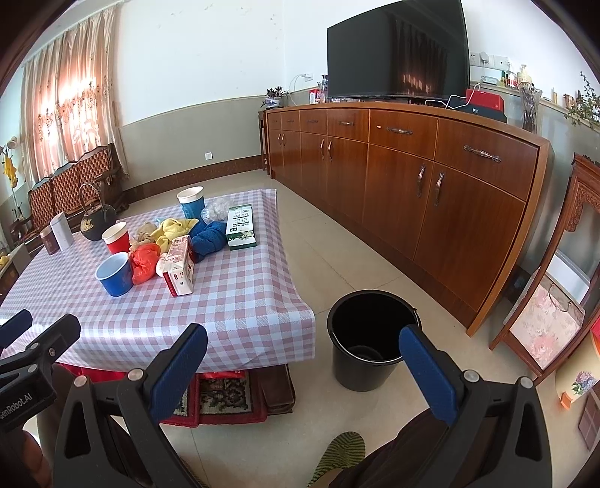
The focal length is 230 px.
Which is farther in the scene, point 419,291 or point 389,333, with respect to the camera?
point 419,291

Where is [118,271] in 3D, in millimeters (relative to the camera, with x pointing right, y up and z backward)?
(-324, -22, -310)

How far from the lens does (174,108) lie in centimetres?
193.5

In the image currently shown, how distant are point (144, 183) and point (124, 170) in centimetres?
33.3

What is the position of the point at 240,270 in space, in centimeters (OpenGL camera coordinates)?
(-10.5, -1.9, -38.1)

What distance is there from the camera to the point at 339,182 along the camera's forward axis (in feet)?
4.309

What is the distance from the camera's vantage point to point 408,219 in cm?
91.7

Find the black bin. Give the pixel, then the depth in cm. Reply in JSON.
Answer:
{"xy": [369, 337], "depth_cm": 71.3}

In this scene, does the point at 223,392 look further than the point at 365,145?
No

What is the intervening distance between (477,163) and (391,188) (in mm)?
448

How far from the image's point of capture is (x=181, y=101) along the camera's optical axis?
6.326 feet

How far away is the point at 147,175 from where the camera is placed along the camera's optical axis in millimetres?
2225

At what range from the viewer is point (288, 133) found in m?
1.733

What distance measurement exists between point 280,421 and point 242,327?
0.452m

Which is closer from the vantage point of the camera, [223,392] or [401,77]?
[223,392]

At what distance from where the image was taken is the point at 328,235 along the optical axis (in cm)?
137.4

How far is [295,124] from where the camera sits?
157.1 centimetres

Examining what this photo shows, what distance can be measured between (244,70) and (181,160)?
4.456 ft
